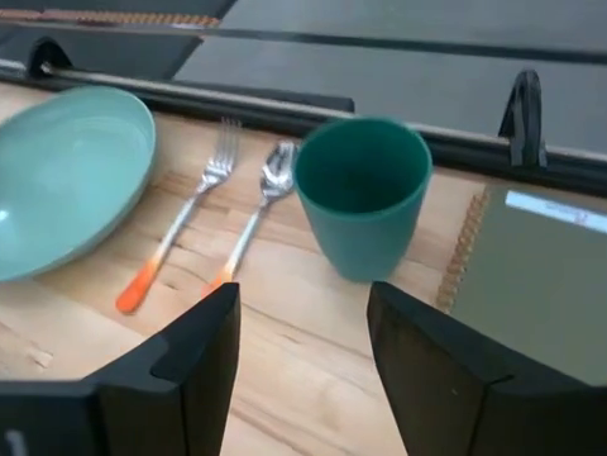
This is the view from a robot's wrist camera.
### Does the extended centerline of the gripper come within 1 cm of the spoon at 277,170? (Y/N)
N

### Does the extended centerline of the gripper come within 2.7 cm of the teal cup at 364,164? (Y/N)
N

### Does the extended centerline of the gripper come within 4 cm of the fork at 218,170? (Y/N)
N

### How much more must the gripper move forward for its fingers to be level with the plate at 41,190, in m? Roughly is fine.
About 0.34 m, forward only.

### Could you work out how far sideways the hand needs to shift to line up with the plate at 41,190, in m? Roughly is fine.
Approximately 0.26 m left.

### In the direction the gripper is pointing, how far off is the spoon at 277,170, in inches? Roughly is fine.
It's 10 in.

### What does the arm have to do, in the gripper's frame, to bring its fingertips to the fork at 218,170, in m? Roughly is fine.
It's 0.06 m left, 0.03 m down and 0.30 m forward.

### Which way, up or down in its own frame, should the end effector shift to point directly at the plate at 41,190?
Move the gripper down.

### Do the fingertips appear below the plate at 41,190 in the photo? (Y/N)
Y.

